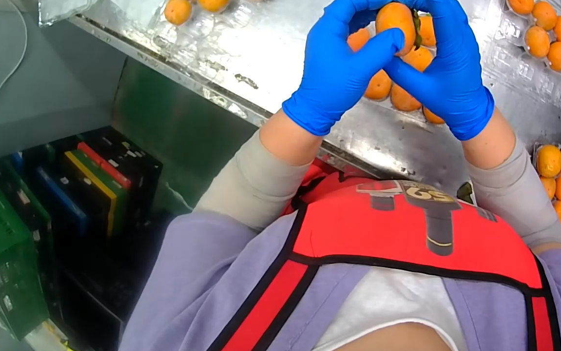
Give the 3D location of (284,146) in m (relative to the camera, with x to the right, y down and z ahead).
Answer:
(0.004, -0.029, 0.297)

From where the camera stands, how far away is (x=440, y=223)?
0.23m

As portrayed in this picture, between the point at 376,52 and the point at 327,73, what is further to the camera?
the point at 327,73

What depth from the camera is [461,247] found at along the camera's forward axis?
8.15 inches

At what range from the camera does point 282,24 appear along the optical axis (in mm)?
442

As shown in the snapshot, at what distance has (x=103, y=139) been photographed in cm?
134.0

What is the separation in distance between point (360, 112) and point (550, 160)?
0.35 m

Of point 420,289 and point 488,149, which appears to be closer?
point 420,289

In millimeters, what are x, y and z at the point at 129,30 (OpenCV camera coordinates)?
(-311, -278, 499)

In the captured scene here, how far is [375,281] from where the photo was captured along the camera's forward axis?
20.6 cm

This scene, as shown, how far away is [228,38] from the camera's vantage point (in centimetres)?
46.7

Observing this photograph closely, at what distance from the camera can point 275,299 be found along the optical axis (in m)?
0.19

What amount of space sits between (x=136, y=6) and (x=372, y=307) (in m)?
0.62

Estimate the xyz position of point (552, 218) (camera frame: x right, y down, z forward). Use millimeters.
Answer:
(316, 65, 242)

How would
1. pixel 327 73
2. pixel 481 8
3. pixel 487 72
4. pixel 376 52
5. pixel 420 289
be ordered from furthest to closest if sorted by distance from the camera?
pixel 487 72, pixel 481 8, pixel 327 73, pixel 376 52, pixel 420 289

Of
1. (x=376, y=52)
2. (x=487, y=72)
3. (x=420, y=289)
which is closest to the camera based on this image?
(x=420, y=289)

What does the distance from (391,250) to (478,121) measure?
15.1cm

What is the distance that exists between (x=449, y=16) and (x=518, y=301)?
23.4 cm

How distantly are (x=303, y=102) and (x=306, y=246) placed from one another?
130mm

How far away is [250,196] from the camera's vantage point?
1.080 feet

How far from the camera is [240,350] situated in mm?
169

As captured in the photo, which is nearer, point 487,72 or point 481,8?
point 481,8

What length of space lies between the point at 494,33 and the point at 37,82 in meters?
1.52
